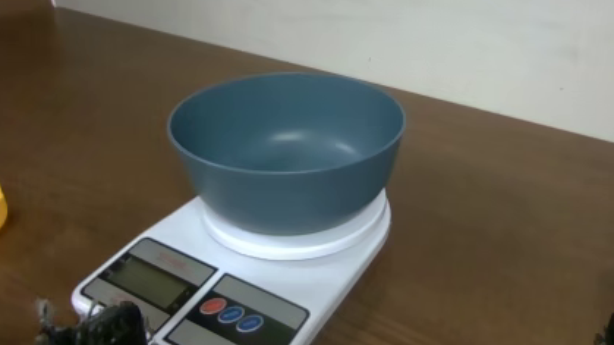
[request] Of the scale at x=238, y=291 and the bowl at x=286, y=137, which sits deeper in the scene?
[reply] The more distant is the bowl.
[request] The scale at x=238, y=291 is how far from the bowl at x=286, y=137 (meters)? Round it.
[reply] Around 0.16 meters, point to point.
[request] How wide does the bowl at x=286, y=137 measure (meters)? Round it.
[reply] About 0.13 meters across.
